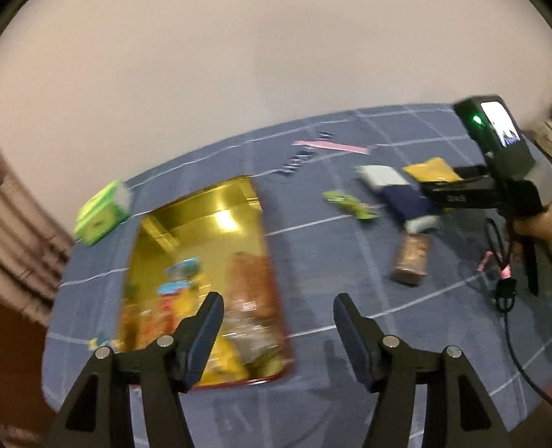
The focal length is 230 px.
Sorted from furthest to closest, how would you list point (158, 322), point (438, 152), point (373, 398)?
point (438, 152), point (158, 322), point (373, 398)

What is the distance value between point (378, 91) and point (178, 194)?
47.5 centimetres

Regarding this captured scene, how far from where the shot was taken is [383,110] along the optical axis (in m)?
0.418

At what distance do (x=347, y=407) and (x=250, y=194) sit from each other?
0.274 metres

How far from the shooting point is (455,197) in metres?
0.173

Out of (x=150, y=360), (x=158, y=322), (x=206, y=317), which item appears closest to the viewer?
(x=150, y=360)

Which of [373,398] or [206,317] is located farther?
[373,398]

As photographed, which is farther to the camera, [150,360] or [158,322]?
[158,322]

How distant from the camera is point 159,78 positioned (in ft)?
1.188

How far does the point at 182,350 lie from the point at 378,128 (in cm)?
44.4

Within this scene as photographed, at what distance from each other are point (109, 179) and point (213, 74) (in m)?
0.410

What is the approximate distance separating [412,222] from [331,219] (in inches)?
3.80

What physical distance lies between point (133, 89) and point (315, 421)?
0.620 metres

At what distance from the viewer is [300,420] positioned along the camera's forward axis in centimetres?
13.5

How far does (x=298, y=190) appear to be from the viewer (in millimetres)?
312

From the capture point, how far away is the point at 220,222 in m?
0.307

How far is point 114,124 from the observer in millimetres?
410

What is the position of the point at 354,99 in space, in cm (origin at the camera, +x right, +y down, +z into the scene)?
(17.2, -27.8, 42.8)

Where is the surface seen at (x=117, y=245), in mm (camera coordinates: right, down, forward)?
(-293, 35, 346)

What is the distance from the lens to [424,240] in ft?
0.619

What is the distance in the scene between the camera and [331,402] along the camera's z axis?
140 mm

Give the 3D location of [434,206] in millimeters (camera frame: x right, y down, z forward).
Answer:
(185, -22, 218)

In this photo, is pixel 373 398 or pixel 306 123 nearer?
pixel 373 398
